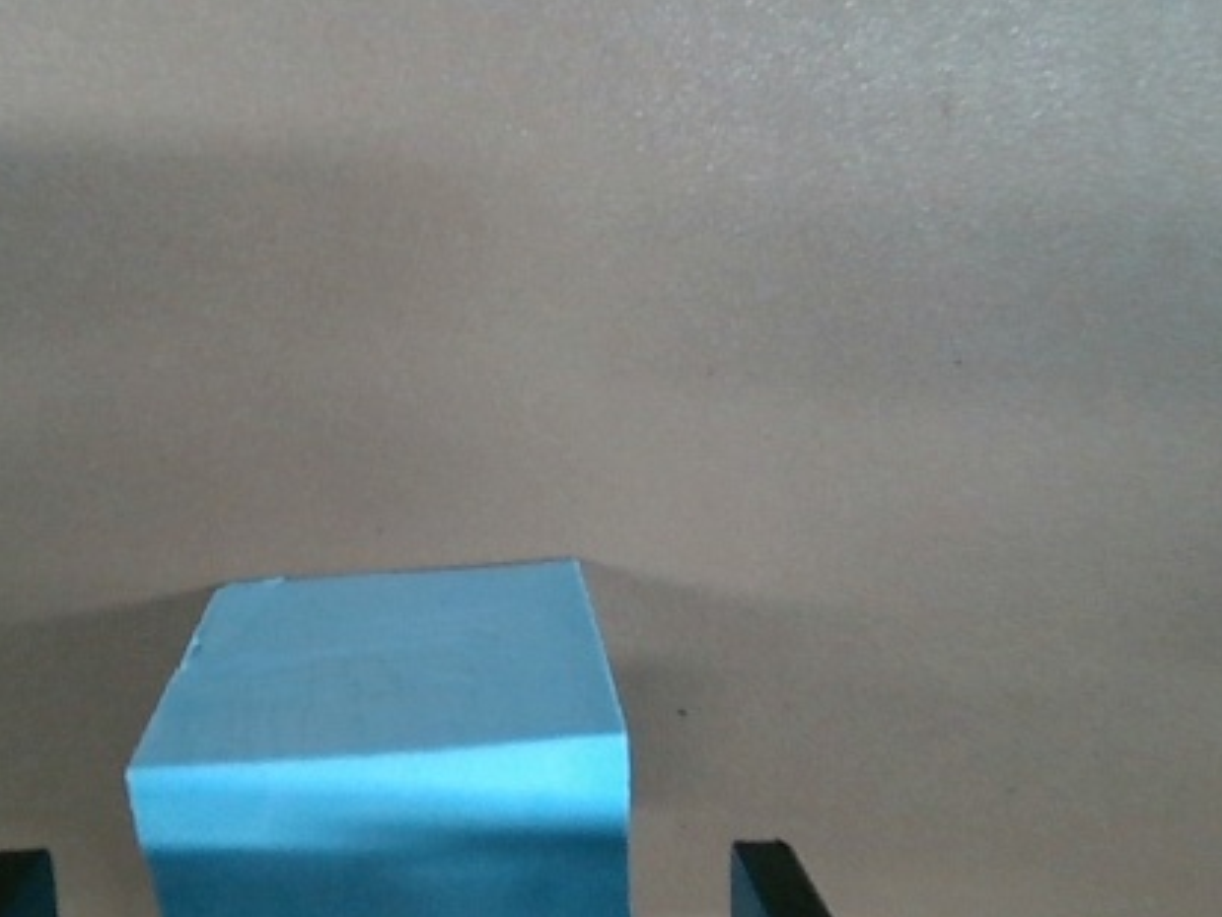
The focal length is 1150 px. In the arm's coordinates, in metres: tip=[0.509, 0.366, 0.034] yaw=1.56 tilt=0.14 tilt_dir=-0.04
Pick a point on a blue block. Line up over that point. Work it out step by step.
Blue block: pixel (395, 877)
Where the gripper would land: (396, 868)
Error right in the picture ≈ 0.002 m
Error up in the picture ≈ 0.017 m
Picture right, in the arm's axes = (cos(yaw), sin(yaw)) = (cos(1.56), sin(1.56)) = (0.011, 1.000)
Picture up, in the arm's axes = (-sin(yaw), cos(yaw)) = (-1.000, 0.011)
Move = error right × picture right + error up × picture up = 0.002 × (0.011, 1.000) + 0.017 × (-1.000, 0.011) = (-0.017, 0.002) m
Target = tip + move = (0.509, 0.366) + (-0.017, 0.002) = (0.492, 0.368) m
Distance to move = √((-0.017)² + 0.002²) = 0.017 m
Lined up to begin with (within 0.02 m)? 0.017 < 0.02, so yes
